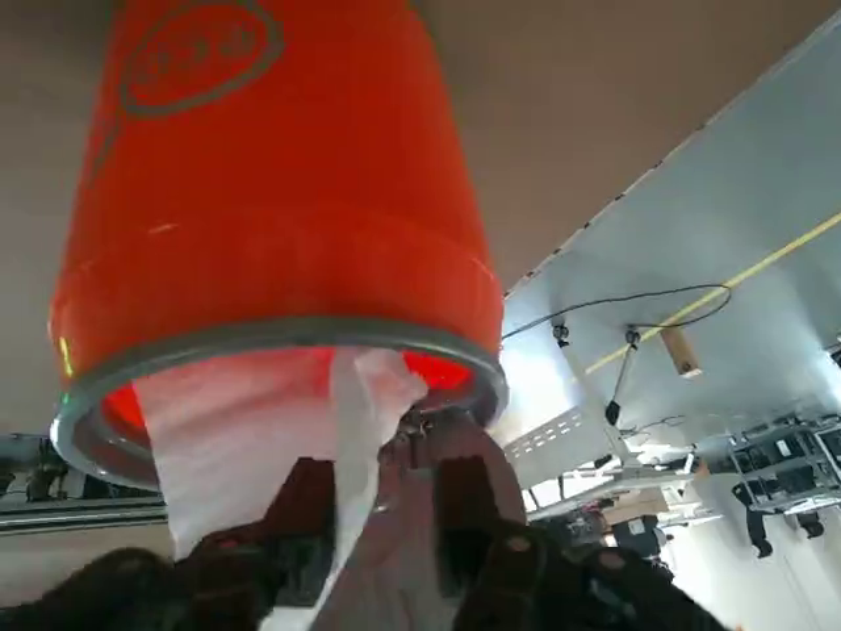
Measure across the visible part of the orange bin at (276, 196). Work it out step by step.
True size ≈ 14.1 cm
Edges: (67, 244), (481, 233)
Size in the image = √((481 − 67)² + (244 − 233)²) = 414 px
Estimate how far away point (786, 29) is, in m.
0.31
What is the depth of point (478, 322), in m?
0.17
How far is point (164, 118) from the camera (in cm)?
16.6
